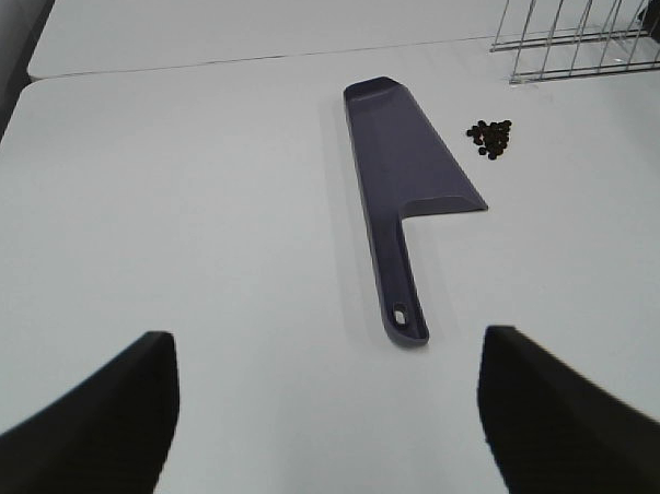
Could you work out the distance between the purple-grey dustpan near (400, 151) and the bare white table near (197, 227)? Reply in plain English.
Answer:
Looks like 21.6 centimetres.
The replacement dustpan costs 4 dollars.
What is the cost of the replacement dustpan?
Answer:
The replacement dustpan costs 4 dollars.
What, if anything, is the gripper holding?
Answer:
Nothing.
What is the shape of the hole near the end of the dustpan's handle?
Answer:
Oval.
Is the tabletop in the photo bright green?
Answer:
No, it is white.
